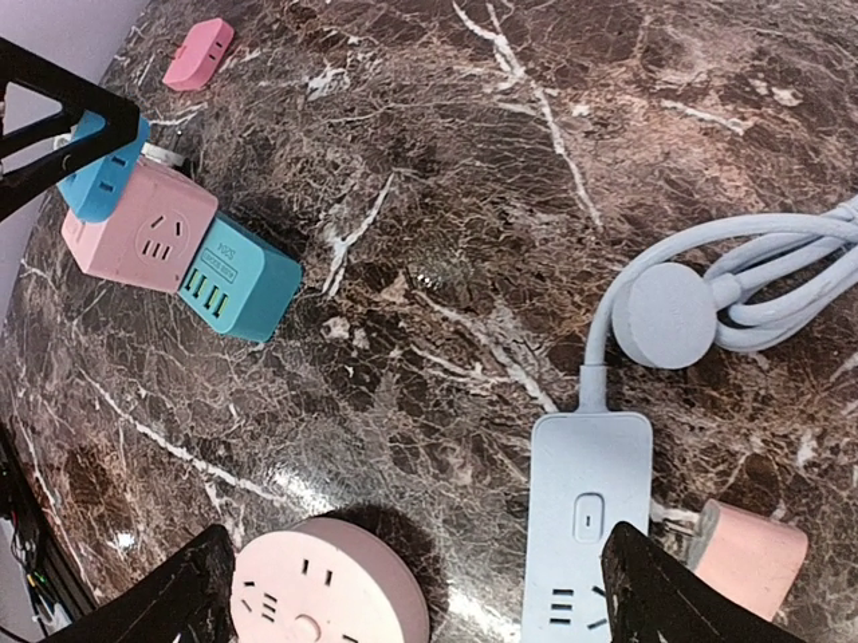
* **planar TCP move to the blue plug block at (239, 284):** 89 mm left; 11 mm up
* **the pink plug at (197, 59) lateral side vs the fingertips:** left
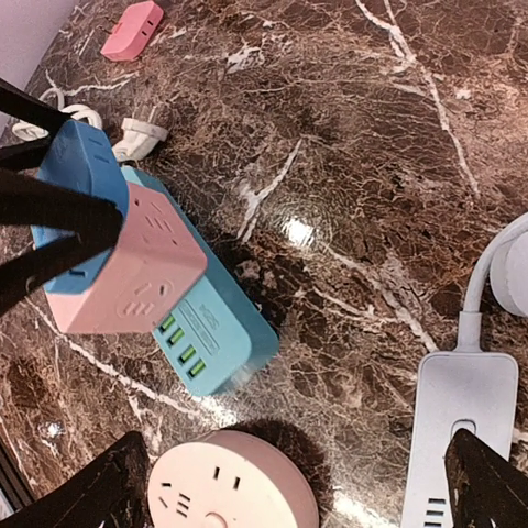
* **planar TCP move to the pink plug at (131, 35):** 157 mm left; 158 mm up
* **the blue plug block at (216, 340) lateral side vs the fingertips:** left
